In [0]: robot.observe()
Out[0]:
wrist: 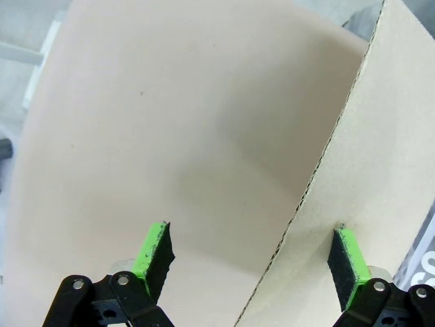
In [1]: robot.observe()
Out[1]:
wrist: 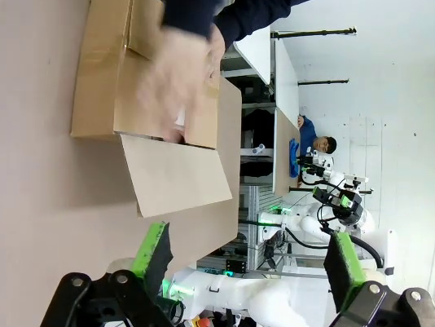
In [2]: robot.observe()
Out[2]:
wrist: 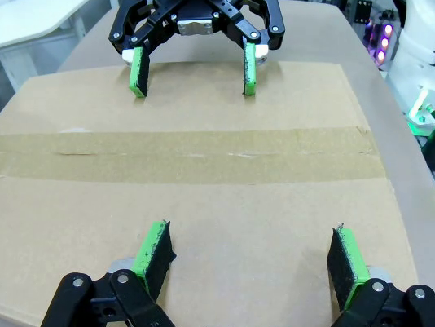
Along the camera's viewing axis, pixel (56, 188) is 7.1in out.
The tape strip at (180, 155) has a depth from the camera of 7.7in.
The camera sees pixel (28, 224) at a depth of 6.2in.
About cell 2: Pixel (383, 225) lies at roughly 5.9in from the camera.
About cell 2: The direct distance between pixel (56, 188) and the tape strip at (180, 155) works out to 3.5in.
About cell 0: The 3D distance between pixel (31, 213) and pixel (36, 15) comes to 52.2in.
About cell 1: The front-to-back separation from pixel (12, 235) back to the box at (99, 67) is 2.9in.
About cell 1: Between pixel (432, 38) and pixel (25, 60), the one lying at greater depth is pixel (432, 38).
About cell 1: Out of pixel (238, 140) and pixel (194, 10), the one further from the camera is pixel (238, 140).
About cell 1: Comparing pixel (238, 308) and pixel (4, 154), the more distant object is pixel (238, 308).
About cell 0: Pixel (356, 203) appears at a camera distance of 5.5in.
